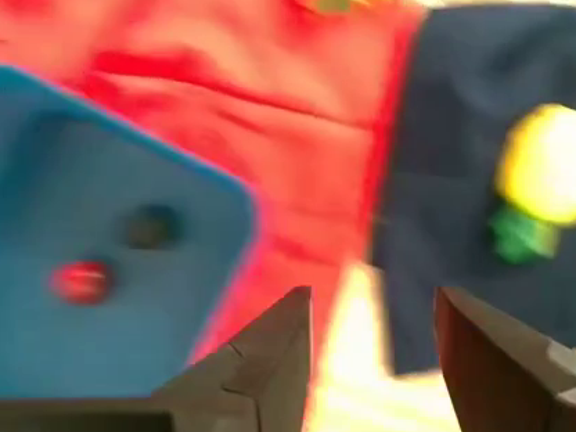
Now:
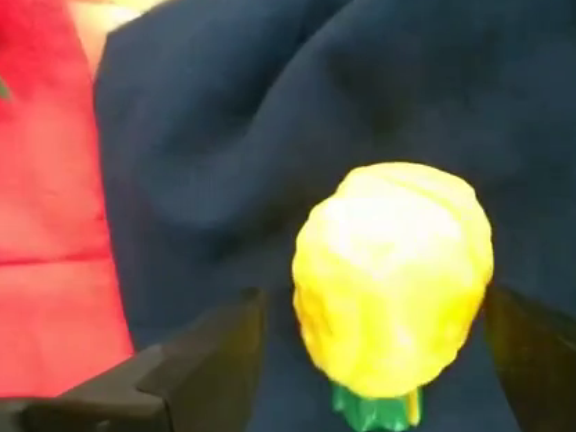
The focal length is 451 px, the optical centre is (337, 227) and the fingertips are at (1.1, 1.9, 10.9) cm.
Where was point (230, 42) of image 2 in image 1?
[511, 30]
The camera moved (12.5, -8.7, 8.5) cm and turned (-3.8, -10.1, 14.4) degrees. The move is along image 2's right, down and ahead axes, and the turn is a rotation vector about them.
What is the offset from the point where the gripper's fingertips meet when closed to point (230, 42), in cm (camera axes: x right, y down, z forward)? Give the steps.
In image 1: (511, 30)
Lens distortion: small
Corrected for the turn = (511, 30) rotated by (3.8, 10.1, -14.4) degrees = (550, -77)
Disparity in x = 550 − 230 = 320 px
Pixels from centre = 550 − 337 = 213 px
Depth = (focal length × move right − pixels from centre × move ahead) ÷ disparity = (451 × 12.5 − 213 × 8.5) ÷ 320 = (5637.5 − 1810.5) ÷ 320 = 3827 ÷ 320 = 12.0 cm
Right of the camera = (x − centre x) × depth ÷ focal length = (230 − 337) × 12.0 ÷ 451 = -2.8 cm
Down from the camera = (y − centre y) × depth ÷ focal length = (42 − 227) × 12.0 ÷ 451 = -4.9 cm
From the fingertips = (right, down, depth) − fingertips = (-2.8, -4.9, 12.0) − (1.1, 1.9, 10.9) = (-3.9, -6.8, 1.1) cm
Between the fingers? no
